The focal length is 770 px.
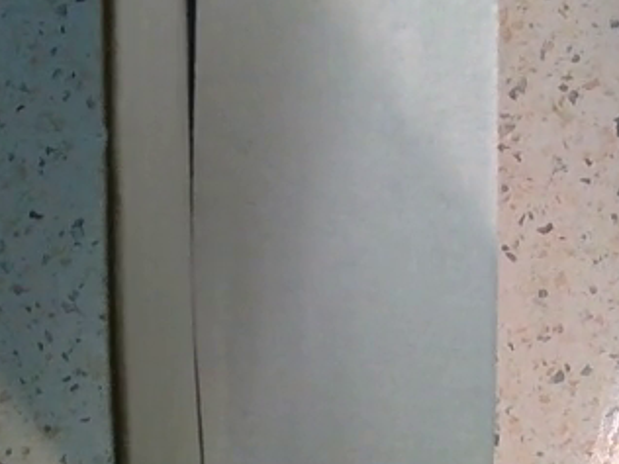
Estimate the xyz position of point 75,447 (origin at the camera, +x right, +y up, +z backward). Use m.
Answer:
(-0.061, -0.057, -0.199)

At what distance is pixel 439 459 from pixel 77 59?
174mm

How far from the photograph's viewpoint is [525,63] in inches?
8.03

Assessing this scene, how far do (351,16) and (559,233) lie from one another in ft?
0.48

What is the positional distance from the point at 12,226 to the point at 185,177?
0.16m

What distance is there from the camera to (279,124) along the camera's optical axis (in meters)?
0.07

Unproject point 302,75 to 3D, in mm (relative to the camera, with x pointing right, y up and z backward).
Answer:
(-1, 13, -66)

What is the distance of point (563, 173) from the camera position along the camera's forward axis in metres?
0.20

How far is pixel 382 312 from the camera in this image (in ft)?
0.22

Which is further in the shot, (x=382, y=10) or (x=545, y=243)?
(x=545, y=243)

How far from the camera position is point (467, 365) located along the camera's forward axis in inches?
2.63

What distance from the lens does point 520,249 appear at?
199mm

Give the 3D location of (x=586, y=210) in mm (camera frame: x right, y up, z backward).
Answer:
(73, 6, -200)

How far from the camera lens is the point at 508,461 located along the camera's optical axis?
0.637ft

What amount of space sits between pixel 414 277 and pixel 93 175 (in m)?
0.15

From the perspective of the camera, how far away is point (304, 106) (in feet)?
0.22

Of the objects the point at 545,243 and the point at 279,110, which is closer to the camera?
the point at 279,110

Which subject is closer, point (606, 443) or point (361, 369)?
point (361, 369)

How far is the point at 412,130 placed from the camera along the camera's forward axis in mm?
67

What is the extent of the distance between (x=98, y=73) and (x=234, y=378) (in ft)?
0.53

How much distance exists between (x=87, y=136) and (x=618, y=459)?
0.16m
